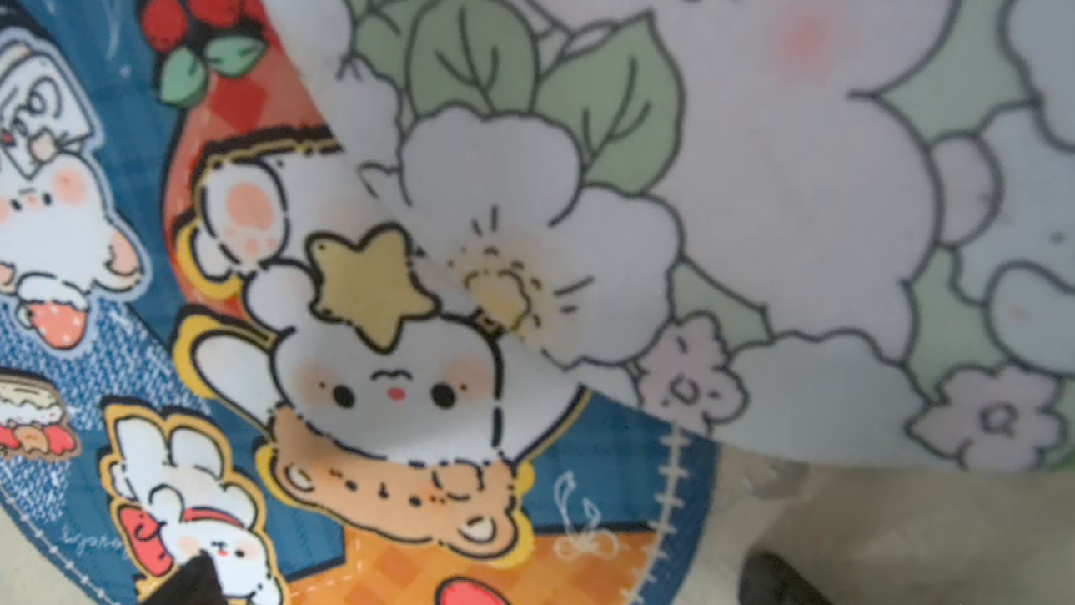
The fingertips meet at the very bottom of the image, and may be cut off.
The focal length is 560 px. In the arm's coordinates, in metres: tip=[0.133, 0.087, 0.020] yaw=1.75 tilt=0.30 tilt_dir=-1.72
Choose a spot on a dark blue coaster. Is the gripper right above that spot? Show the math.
Dark blue coaster: pixel (38, 300)
Going straight down, the gripper lands at: (503, 540)
Offset right in the picture ≈ -0.101 m
Offset up in the picture ≈ 0.035 m
Picture right, in the arm's axes = (cos(yaw), sin(yaw)) = (cos(1.75), sin(1.75)) = (-0.178, 0.984)
Picture up, in the arm's axes = (-sin(yaw), cos(yaw)) = (-0.984, -0.178)
Move = offset right · picture right + offset up · picture up = -0.101 · (-0.178, 0.984) + 0.035 · (-0.984, -0.178) = (-0.016, -0.106) m
New position = tip + move = (0.133, 0.087) + (-0.016, -0.106) = (0.117, -0.019) m
Length of the move = √((-0.016)² + (-0.106)²) = 0.107 m
Lined up (within 0.02 m)? 0.107 ≥ 0.02, so no
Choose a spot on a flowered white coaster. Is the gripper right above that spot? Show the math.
Flowered white coaster: pixel (818, 128)
Going straight down, the gripper lands at: (503, 540)
Offset right in the picture ≈ 0.040 m
Offset up in the picture ≈ 0.073 m
Picture right, in the arm's axes = (cos(yaw), sin(yaw)) = (cos(1.75), sin(1.75)) = (-0.178, 0.984)
Picture up, in the arm's axes = (-sin(yaw), cos(yaw)) = (-0.984, -0.178)
Move = offset right · picture right + offset up · picture up = 0.040 · (-0.178, 0.984) + 0.073 · (-0.984, -0.178) = (-0.079, 0.026) m
New position = tip + move = (0.133, 0.087) + (-0.079, 0.026) = (0.054, 0.113) m
Length of the move = √((-0.079)² + 0.026²) = 0.083 m
Lined up (within 0.02 m)? 0.083 ≥ 0.02, so no
